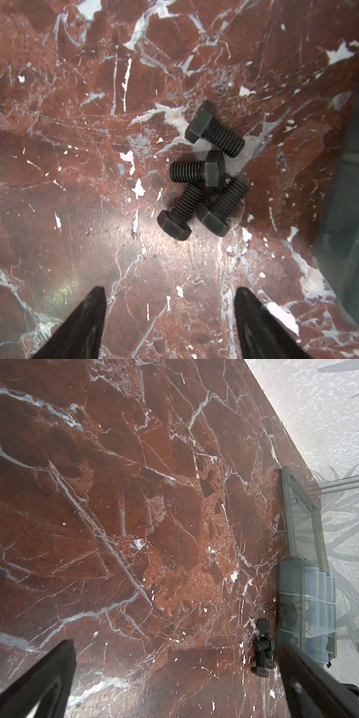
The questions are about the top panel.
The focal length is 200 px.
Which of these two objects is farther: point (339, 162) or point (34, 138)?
point (34, 138)

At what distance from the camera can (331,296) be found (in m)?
0.138

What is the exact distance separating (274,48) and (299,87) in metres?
0.025

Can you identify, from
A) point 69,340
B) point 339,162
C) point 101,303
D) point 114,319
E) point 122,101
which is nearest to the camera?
point 69,340

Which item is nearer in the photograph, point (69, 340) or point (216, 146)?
point (69, 340)

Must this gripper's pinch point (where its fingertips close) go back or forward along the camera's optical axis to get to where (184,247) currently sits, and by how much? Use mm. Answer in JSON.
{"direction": "forward", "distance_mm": 58}

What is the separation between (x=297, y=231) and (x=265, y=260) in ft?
0.092

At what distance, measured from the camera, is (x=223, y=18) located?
122mm

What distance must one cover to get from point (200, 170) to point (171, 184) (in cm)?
3.0

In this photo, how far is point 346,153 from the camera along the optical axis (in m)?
0.112

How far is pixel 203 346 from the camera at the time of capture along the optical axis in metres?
0.164

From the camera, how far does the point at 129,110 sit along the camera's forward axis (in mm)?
143

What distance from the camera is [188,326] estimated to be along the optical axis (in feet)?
0.536

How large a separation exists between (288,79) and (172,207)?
104 mm

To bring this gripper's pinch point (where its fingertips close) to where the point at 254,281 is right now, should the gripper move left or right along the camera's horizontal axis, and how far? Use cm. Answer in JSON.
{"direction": "right", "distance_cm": 5.8}

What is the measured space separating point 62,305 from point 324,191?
0.236 m

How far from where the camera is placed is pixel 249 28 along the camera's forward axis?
121 millimetres

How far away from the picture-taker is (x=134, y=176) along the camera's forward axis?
0.495ft

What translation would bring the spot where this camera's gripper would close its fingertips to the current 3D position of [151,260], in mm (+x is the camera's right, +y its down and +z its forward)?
(-18, 10, 65)

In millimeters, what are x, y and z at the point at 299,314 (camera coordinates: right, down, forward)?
(83, 86, 144)

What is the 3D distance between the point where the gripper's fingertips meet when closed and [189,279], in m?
0.066

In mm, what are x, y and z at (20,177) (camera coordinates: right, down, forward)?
(-143, -2, 172)

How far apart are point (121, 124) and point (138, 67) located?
3.7cm

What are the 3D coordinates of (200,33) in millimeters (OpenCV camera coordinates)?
(13, -84, 126)

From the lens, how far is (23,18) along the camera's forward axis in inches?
5.79

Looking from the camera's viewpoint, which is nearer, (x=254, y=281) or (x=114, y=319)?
(x=254, y=281)

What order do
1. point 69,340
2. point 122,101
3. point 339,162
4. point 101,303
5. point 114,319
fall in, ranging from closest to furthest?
point 69,340 < point 101,303 < point 339,162 < point 122,101 < point 114,319
